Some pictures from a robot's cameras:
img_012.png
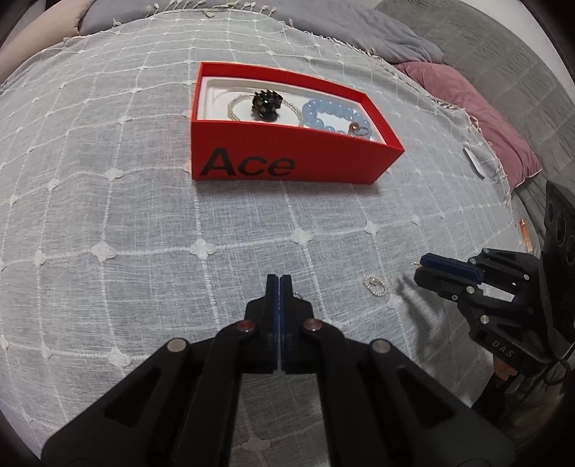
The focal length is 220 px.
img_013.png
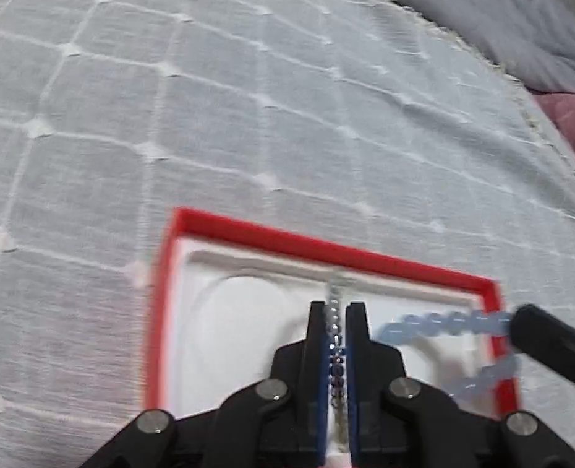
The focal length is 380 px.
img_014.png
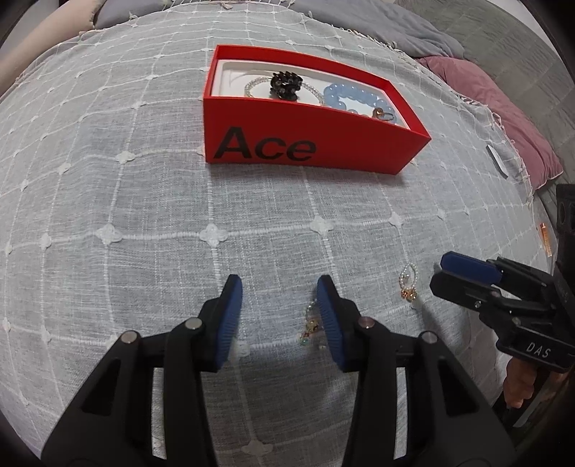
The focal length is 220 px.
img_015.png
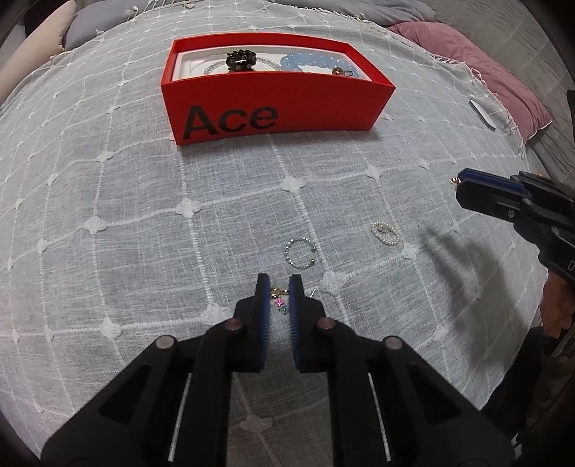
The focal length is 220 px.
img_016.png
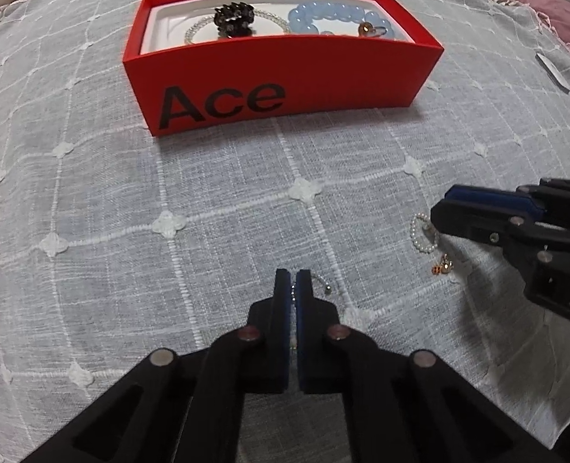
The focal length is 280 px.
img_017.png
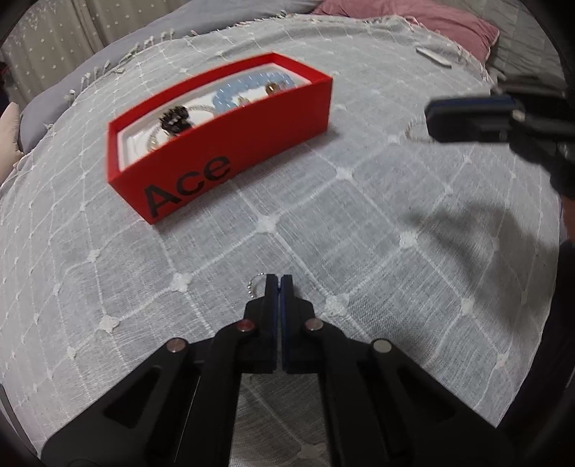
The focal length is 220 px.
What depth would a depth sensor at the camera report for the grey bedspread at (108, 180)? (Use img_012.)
~13.8 cm
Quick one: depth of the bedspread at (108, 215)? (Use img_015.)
~12.2 cm
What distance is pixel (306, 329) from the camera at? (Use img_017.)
~7.6 cm
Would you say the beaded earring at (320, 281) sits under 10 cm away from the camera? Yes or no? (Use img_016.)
No
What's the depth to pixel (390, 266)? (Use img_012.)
~17.7 cm
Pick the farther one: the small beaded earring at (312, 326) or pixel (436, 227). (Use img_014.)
Pixel (436, 227)
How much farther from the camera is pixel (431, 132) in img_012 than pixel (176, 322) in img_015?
26.0 cm
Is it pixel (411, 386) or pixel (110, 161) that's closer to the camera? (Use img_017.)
Pixel (411, 386)
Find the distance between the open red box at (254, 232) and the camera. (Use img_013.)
~14.1 cm
